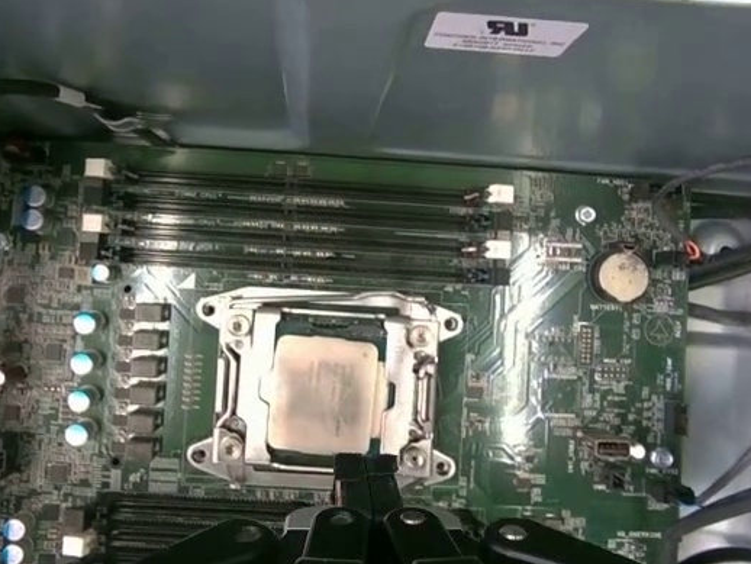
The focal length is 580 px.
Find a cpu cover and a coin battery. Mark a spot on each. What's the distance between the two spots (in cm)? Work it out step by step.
Cpu cover: at (244, 384), depth ≈ 21.5 cm
Coin battery: at (619, 274), depth ≈ 22.2 cm
Offset across the image ≈ 15.0 cm
Depth offset = 22.2 − 21.5 = 0.7 cm
Total distance = √(offset across the image² + depth offset²) = √(15.0² + 0.7²) = 15.0 cm
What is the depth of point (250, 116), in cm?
19.5
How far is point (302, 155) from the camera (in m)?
0.225
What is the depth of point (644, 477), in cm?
22.5
